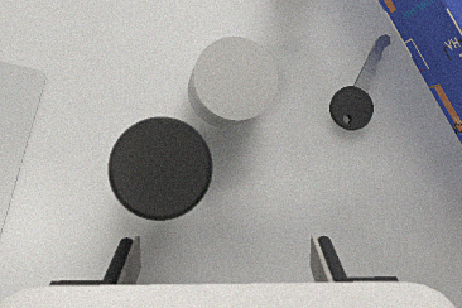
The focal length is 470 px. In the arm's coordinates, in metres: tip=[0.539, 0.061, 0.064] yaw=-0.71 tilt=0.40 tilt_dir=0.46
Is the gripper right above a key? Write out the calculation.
Key: at (357, 93)
Spot straight below the gripper: (214, 240)
Error right in the picture ≈ 0.063 m
Error up in the picture ≈ 0.061 m
Picture right, in the arm's axes = (cos(yaw), sin(yaw)) = (cos(-0.71), sin(-0.71)) = (0.758, -0.652)
Picture up, in the arm's axes = (-sin(yaw), cos(yaw)) = (0.652, 0.758)
Move = error right × picture right + error up × picture up = 0.063 × (0.758, -0.652) + 0.061 × (0.652, 0.758) = (0.088, 0.005) m
Goal = tip + move = (0.539, 0.061) + (0.088, 0.005) = (0.627, 0.066) m
Length of the move = √(0.088² + 0.005²) = 0.088 m
Lined up (within 0.02 m)? 0.088 ≥ 0.02, so no
